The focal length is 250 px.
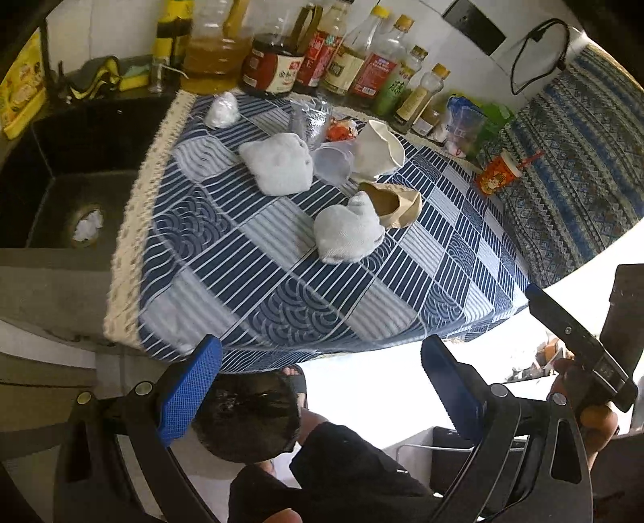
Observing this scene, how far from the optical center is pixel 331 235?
248mm

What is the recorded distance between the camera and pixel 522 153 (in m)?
0.51

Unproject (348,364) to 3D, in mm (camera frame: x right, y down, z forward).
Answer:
(122, 466, 1146)

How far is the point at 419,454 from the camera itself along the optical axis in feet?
3.49

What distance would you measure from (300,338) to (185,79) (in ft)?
1.50

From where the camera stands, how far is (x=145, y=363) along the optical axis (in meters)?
0.78

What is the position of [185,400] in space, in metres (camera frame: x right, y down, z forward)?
(-0.052, 0.050, 0.074)

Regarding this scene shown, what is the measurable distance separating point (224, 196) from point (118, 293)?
0.16m

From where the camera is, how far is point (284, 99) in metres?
0.39

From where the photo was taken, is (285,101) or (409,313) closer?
(409,313)

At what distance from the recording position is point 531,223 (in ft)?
1.67

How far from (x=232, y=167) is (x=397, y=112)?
40.2 centimetres

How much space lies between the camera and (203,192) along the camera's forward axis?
0.829 feet

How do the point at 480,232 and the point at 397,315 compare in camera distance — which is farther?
the point at 480,232

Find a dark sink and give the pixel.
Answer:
[60, 193]

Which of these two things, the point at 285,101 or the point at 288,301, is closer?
the point at 288,301

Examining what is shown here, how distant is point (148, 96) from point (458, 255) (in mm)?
631

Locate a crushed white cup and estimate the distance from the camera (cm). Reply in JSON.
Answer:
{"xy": [376, 151], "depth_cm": 30.7}

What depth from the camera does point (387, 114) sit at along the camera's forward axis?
49.0cm
